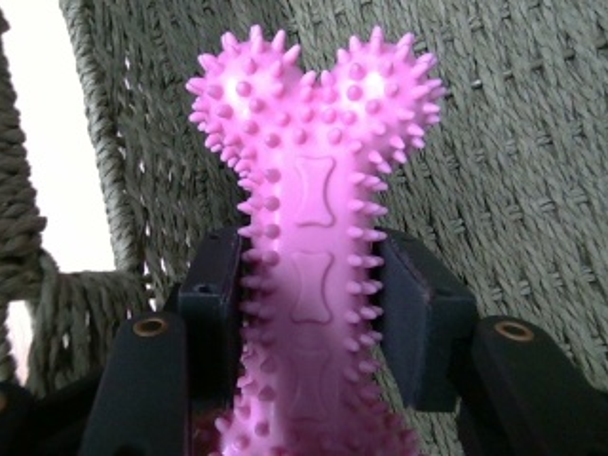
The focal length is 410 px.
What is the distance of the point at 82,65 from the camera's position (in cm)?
10.9

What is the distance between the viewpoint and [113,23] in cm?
13.1

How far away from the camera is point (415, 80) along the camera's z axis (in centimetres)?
7.9

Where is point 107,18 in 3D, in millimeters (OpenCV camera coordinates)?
(-64, -68, 128)

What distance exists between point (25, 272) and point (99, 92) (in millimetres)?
64

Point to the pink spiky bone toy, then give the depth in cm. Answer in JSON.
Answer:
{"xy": [310, 236], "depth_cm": 7.7}

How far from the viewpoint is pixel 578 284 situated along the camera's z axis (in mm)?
156

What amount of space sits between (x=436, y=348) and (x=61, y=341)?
0.06 metres

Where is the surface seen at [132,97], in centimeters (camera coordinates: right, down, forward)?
(-5.6, -4.2, 12.9)

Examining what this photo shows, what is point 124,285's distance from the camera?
0.08m

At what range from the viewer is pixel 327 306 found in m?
0.08

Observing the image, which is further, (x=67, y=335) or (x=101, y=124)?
(x=101, y=124)

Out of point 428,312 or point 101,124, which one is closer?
point 428,312

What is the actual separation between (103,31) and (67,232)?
0.11m

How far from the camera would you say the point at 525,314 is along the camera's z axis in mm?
158

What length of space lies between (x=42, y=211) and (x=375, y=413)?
188 mm

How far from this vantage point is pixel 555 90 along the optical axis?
6.25 inches

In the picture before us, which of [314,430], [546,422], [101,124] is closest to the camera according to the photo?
[546,422]
